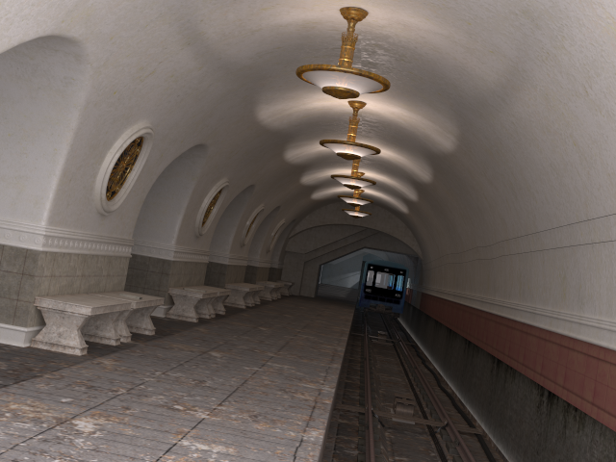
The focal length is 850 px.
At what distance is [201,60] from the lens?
31.9ft

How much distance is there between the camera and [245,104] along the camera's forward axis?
12.6 metres

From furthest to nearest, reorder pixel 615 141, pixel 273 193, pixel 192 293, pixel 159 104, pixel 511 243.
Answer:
pixel 273 193 → pixel 192 293 → pixel 511 243 → pixel 159 104 → pixel 615 141

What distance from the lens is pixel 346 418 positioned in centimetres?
1377

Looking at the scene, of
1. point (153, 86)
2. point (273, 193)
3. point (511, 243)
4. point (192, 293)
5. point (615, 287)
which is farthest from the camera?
point (273, 193)

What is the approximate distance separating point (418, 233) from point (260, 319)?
43.8 ft

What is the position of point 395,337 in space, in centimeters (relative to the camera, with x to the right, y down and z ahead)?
(339, 414, 3370)

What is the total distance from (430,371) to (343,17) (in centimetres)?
1543

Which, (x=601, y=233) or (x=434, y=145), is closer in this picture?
(x=601, y=233)

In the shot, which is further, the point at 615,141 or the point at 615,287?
the point at 615,287

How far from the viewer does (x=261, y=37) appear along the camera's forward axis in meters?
9.75

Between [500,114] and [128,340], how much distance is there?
5212 mm

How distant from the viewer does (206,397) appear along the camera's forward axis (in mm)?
7483

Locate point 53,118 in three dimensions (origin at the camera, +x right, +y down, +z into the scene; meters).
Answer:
(-2.53, -1.11, 8.37)

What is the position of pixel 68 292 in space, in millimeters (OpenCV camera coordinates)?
(-2706, 691, 9619)

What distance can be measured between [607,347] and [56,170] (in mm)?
5595

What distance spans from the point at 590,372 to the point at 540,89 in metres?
2.82

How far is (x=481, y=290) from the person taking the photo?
665 inches

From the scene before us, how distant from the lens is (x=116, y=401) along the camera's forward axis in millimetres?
6587

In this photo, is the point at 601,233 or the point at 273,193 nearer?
the point at 601,233

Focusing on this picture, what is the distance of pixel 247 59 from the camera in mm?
10448

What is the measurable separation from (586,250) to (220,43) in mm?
4539

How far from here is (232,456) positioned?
5.48 meters
